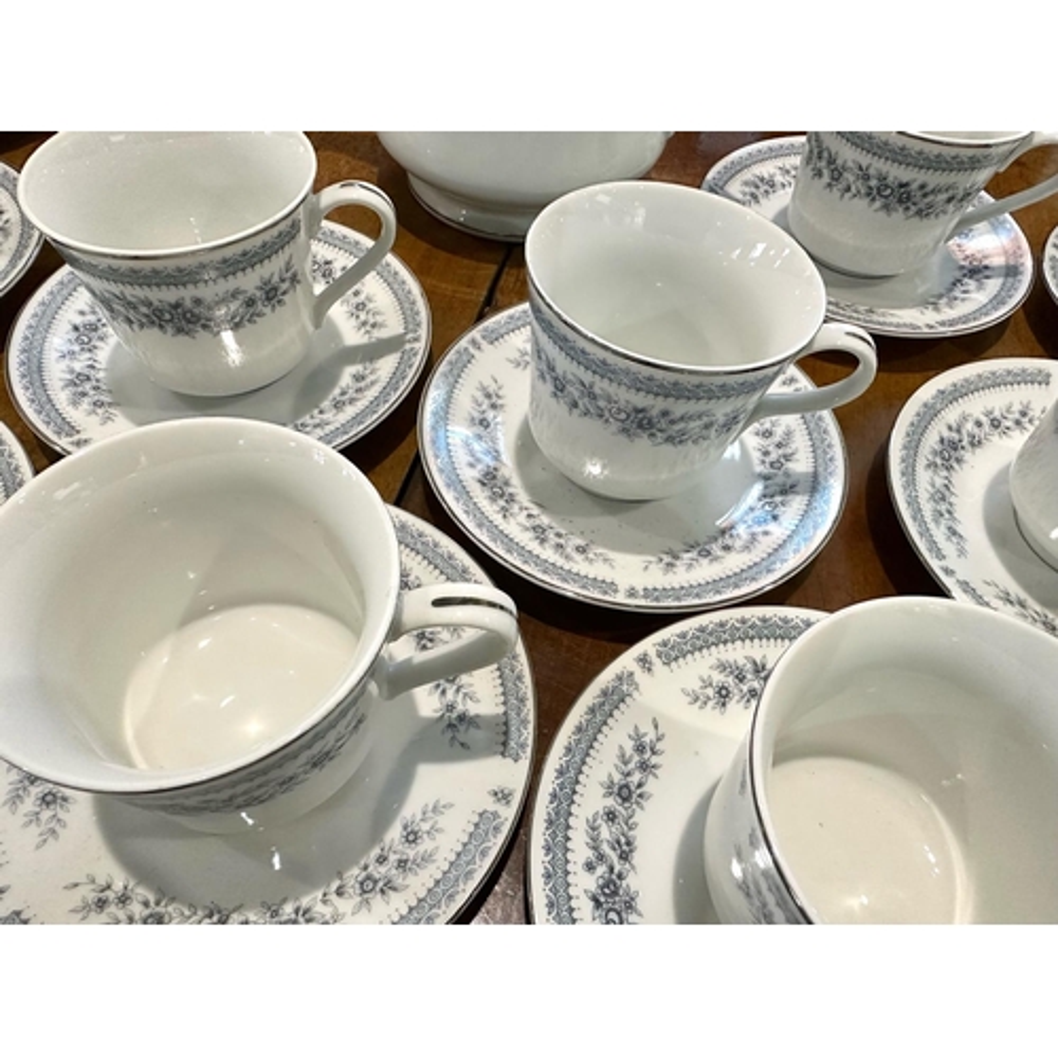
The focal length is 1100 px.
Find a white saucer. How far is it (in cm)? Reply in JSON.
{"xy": [610, 534], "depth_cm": 32.6}
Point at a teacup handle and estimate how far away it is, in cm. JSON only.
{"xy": [373, 252], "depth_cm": 35.4}
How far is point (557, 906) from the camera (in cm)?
25.6
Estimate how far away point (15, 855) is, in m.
0.261
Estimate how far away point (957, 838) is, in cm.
28.8
